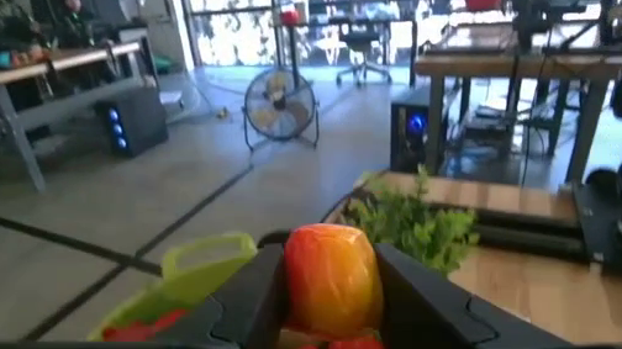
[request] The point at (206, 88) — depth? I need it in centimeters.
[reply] About 465.4 cm
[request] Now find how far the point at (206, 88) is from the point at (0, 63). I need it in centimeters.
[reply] About 220.2 cm
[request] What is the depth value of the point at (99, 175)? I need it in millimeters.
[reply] About 2929 mm
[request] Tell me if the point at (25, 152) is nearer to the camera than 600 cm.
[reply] Yep
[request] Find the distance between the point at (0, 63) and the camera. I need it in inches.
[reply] About 104.8 in
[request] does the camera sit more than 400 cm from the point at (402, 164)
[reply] Nope
